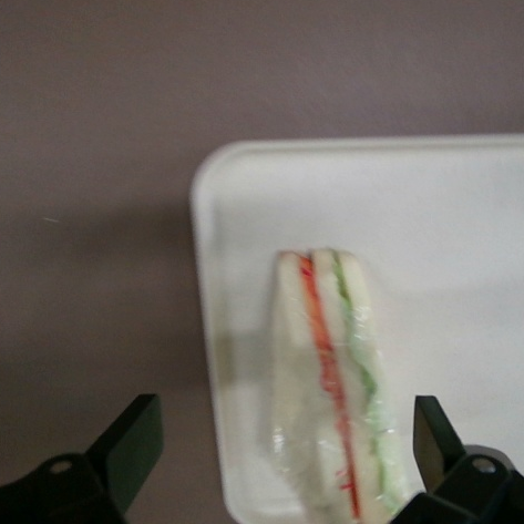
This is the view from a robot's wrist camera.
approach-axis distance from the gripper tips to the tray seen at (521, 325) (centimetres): 13.3
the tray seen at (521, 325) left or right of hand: right
